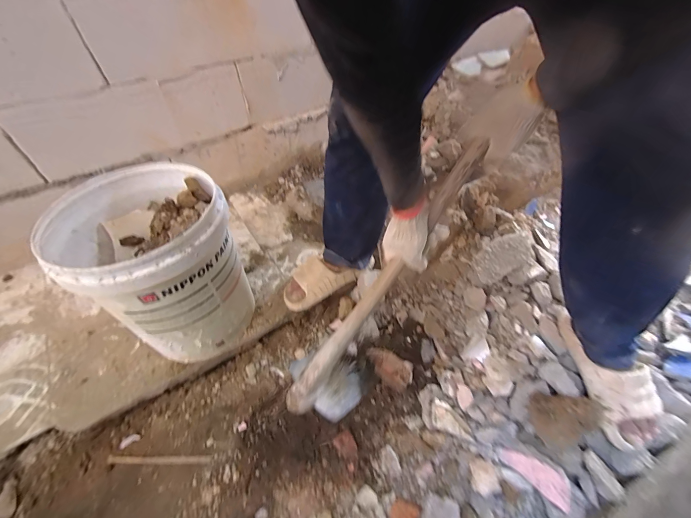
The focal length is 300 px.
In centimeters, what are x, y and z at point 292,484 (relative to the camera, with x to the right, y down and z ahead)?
(-12.5, 53.0, 70.9)

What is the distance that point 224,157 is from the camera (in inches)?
40.59

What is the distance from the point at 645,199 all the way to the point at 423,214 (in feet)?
1.039

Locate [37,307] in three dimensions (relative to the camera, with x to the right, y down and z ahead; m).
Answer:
(-0.845, 0.133, 0.829)

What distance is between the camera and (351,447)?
728mm

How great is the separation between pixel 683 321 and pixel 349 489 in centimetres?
90.8

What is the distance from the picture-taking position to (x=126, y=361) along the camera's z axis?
0.732 meters

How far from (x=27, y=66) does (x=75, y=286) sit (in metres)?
0.586

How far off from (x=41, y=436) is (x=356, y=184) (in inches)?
34.49

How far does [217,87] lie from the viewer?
895 millimetres

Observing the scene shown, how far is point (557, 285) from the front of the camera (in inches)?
30.07

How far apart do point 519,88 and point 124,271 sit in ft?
2.148

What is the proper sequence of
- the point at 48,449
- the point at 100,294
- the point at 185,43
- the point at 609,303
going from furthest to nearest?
the point at 185,43 > the point at 48,449 > the point at 609,303 > the point at 100,294

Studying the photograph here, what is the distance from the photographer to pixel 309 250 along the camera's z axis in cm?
95.4

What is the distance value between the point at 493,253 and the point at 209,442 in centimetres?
85.5

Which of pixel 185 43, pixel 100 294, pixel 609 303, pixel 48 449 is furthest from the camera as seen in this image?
pixel 185 43

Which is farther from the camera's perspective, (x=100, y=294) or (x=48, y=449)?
(x=48, y=449)

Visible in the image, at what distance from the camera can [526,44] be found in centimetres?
112.9

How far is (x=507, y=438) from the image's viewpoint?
2.244 ft

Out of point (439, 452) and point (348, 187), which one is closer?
point (348, 187)

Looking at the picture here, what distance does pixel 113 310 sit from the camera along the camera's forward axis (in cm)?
53.6

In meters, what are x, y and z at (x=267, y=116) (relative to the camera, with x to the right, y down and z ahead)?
(-0.268, -0.488, 1.036)

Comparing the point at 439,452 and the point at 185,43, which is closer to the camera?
the point at 439,452
